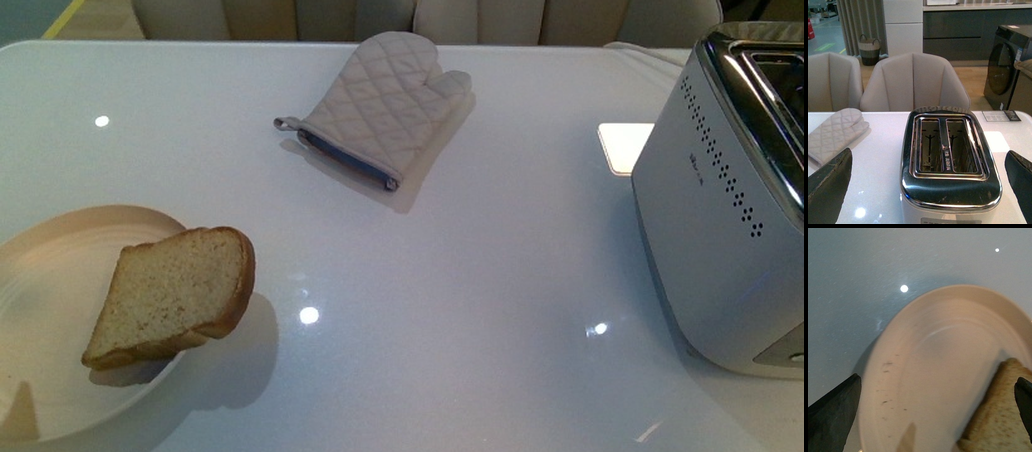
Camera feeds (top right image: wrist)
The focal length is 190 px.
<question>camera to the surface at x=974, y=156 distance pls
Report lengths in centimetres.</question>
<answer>31.6 cm</answer>
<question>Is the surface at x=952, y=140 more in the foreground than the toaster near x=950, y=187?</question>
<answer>No</answer>
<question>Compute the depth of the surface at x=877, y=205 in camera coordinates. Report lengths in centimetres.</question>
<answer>43.0 cm</answer>
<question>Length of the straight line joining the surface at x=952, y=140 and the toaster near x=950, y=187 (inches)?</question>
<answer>7.2 in</answer>
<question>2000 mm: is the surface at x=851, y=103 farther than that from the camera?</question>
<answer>No</answer>
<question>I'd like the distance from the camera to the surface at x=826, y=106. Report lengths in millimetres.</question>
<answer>971 mm</answer>
